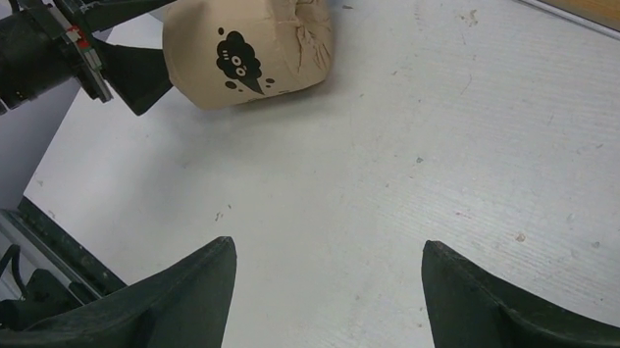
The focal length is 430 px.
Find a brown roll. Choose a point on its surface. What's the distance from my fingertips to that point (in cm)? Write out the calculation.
Where the fingertips would meet: pixel (327, 247), depth ≈ 14.9 cm
Brown roll: pixel (248, 38), depth ≈ 32.7 cm
Forward = object depth - fingertip depth = 32.7 - 14.9 = 17.8 cm
Right of the fingertips ≈ -6.5 cm
Down from the fingertips ≈ -13.9 cm
Distance = √(forward² + right² + down²) = √(17.8² + (-6.5)² + (-13.9)²) = 23.5 cm
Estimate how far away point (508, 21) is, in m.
0.330
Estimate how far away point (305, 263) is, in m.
0.350
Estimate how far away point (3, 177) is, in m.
0.611
